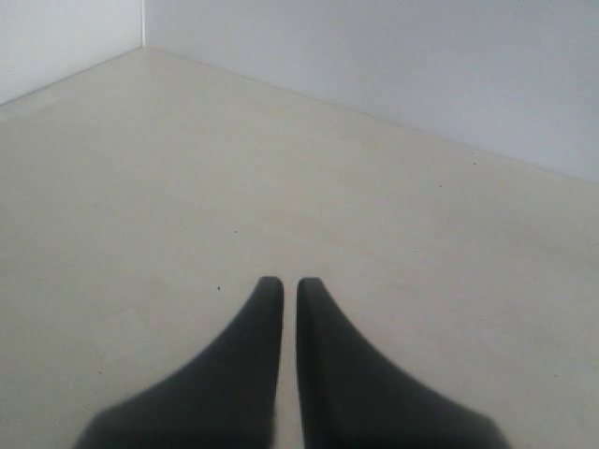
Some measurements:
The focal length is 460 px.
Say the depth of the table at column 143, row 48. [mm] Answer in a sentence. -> The table at column 143, row 48 is at a depth of 739 millimeters.
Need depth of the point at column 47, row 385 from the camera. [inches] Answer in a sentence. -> In this image, the depth of the point at column 47, row 385 is roughly 10.7 inches.
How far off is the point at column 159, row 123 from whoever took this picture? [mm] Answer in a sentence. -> From where the picture was taken, the point at column 159, row 123 is about 552 millimeters away.
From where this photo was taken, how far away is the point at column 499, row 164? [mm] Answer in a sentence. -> Looking through the camera, the point at column 499, row 164 is about 624 millimeters away.
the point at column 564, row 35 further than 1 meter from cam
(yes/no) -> no
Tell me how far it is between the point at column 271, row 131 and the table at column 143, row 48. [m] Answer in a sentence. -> The point at column 271, row 131 and the table at column 143, row 48 are 0.304 meters apart.
